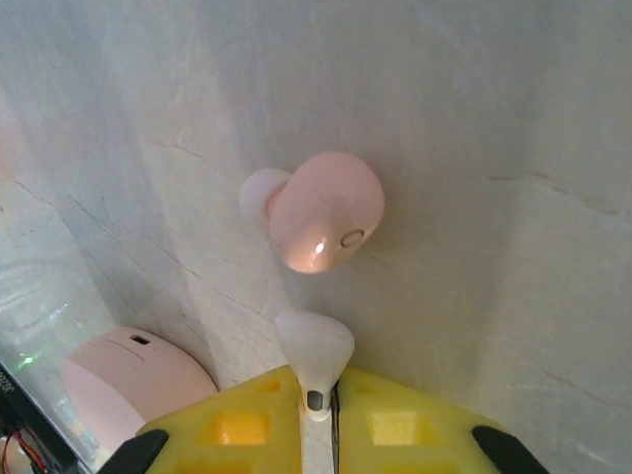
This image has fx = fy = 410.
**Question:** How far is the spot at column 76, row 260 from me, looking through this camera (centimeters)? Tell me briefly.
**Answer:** Its depth is about 15.0 centimetres.

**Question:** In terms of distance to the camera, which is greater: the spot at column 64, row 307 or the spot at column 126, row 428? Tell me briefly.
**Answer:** The spot at column 64, row 307 sits farther back.

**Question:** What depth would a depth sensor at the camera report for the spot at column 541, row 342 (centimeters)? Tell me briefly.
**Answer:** Estimated at 6.1 centimetres.

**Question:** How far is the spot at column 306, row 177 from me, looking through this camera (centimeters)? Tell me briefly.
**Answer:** 6.2 centimetres.

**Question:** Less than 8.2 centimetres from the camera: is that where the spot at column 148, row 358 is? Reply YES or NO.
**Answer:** NO

